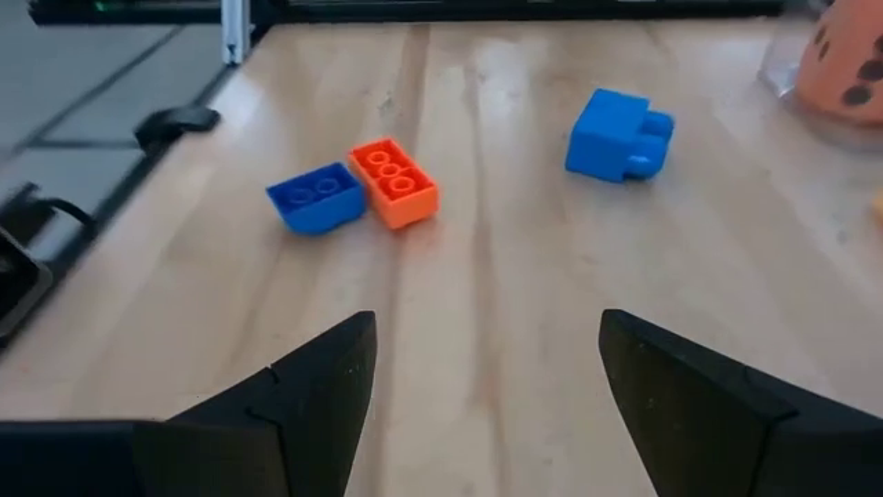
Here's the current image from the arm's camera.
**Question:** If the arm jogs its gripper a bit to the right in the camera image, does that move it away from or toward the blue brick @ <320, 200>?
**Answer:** away from

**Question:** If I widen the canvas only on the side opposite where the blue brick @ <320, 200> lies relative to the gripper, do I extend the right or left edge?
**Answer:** right

